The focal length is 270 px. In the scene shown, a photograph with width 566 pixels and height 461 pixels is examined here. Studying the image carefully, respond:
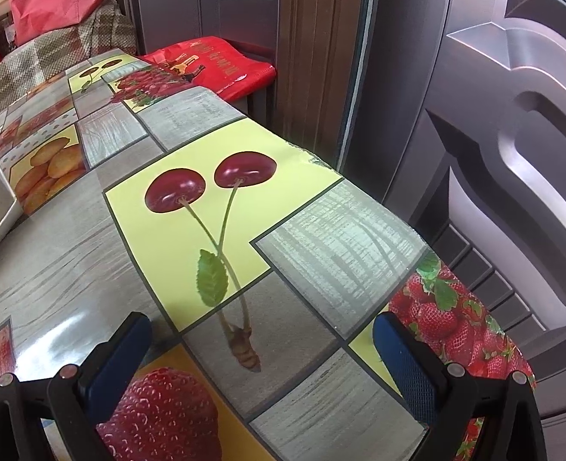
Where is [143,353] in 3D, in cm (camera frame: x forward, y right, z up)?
(9.1, -5.8, -5.1)

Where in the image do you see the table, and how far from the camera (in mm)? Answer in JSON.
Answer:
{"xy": [63, 259], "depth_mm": 119}

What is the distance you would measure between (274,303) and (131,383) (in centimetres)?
7.6

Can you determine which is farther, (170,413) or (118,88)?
(118,88)

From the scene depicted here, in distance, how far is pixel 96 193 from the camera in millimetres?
152

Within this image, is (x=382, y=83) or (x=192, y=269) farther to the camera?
(x=382, y=83)

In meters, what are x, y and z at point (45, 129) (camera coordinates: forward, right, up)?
(0.210, -0.290, 0.130)

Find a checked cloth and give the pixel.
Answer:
[49,57]

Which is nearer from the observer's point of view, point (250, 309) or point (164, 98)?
point (250, 309)

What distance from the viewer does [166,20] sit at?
1.610ft

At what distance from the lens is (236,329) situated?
10.7 centimetres

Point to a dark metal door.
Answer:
(500, 139)

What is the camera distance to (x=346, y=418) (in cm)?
8.7

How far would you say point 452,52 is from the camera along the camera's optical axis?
0.740ft

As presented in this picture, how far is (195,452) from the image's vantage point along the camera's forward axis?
0.246 feet

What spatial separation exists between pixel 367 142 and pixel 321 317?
0.38 metres

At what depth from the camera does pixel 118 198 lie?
0.489ft

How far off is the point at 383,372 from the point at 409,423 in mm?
29

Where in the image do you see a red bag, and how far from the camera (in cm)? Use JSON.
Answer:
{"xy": [213, 66], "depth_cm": 50.9}

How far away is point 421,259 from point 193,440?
13.9cm

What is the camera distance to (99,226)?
0.445ft
